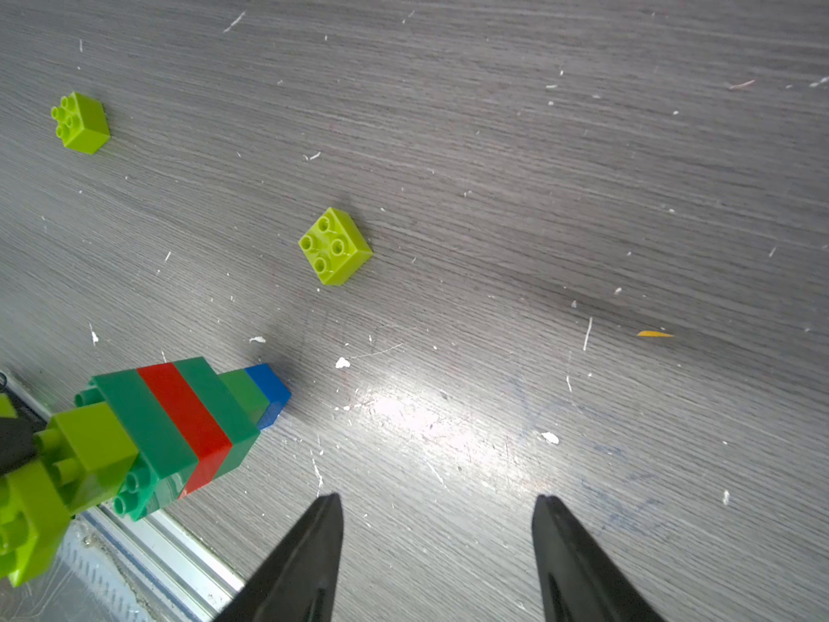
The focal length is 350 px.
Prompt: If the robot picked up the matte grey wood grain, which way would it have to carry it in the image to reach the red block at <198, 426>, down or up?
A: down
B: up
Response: A

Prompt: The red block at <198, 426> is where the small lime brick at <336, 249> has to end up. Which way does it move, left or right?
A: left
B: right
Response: A

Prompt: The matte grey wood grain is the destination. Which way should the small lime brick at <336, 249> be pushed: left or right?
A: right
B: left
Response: A

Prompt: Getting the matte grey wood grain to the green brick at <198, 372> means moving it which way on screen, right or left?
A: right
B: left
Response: B

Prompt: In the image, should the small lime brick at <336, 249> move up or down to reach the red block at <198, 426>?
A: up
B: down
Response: B

